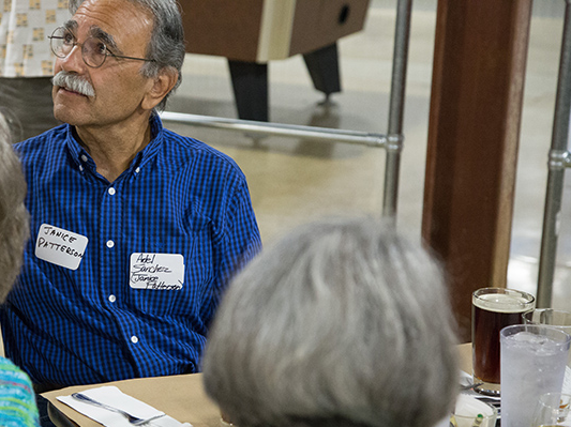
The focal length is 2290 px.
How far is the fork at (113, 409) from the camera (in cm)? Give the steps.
Opposite edges: (71, 394), (162, 416)
Physical span ≈ 11.9 cm
Span in the image = √((162 - 71)² + (416 - 394)²) = 94 px
Distance from the camera = focal length × physical span / span in the image = 2290 × 11.9 / 94 = 289.9 cm
